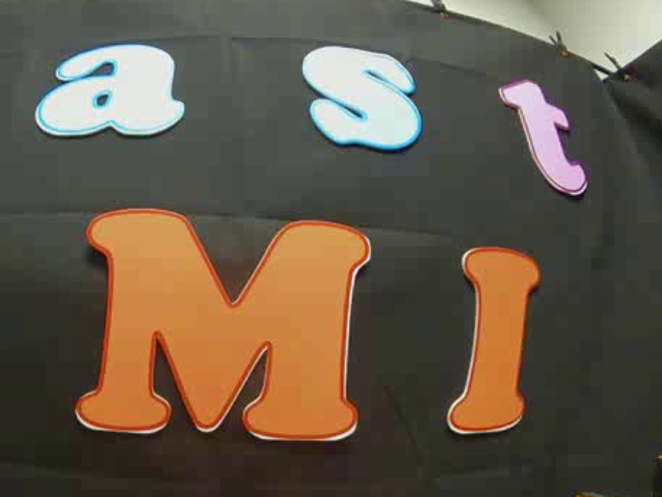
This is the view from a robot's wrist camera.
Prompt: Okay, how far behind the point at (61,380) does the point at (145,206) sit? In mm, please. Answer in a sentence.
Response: That's about 96 millimeters.

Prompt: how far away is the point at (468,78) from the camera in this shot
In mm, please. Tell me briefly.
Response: Around 783 millimeters.

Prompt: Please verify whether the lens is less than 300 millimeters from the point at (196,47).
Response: No.

